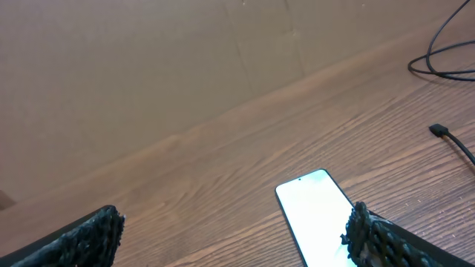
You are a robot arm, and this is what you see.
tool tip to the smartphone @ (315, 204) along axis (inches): 6.1
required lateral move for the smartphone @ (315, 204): right
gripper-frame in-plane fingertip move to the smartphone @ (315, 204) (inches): 3.8 right, then 5.3 down
